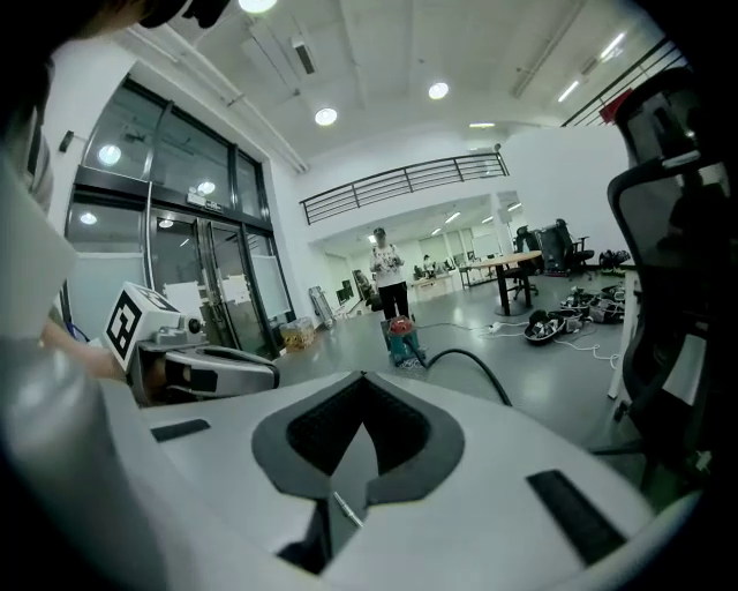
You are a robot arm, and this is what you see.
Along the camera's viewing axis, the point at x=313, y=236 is 4.7 meters out.
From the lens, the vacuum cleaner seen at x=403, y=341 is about 1.7 meters away.
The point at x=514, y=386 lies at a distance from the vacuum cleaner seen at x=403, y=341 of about 1.1 meters.
